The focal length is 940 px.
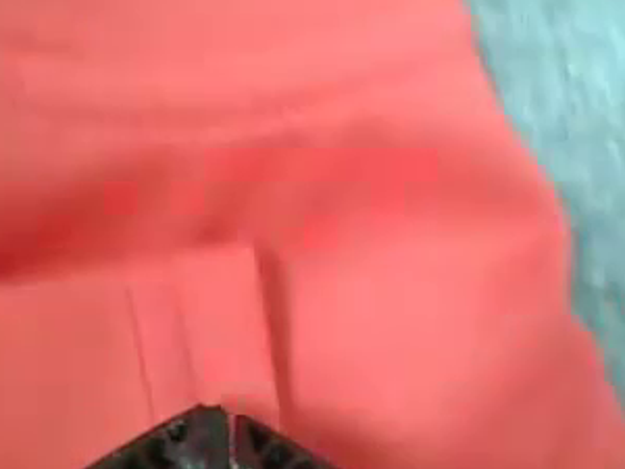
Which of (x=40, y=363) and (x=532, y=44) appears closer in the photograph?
(x=40, y=363)

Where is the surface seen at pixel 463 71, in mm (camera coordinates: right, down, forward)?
(24, -25, 150)

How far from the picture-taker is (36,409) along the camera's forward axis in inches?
5.24

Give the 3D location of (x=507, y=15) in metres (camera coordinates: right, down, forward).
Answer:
(0.033, -0.037, 0.164)

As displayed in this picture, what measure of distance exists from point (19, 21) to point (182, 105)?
2.6 cm

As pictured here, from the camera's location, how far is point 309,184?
14.4 cm

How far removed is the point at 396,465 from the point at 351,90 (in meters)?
0.058

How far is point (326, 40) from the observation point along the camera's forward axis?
145mm

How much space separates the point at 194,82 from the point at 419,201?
0.039m

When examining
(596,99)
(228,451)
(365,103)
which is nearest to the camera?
(228,451)

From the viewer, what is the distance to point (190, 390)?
0.138 m

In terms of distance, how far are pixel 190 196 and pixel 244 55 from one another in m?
0.023

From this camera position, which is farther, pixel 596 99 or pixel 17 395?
pixel 596 99

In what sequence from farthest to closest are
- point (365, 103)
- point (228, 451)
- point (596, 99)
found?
point (596, 99) > point (365, 103) > point (228, 451)

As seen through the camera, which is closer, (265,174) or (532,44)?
(265,174)

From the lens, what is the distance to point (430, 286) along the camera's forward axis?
0.145 meters

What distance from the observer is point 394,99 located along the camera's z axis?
146 millimetres

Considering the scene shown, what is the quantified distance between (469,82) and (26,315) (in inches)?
3.01

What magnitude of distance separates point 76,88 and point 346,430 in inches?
2.54

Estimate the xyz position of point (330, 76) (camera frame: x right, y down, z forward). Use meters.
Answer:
(0.003, -0.024, 0.144)

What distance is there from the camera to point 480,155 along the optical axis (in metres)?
0.148

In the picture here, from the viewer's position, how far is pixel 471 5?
0.162 metres

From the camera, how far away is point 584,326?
162 millimetres
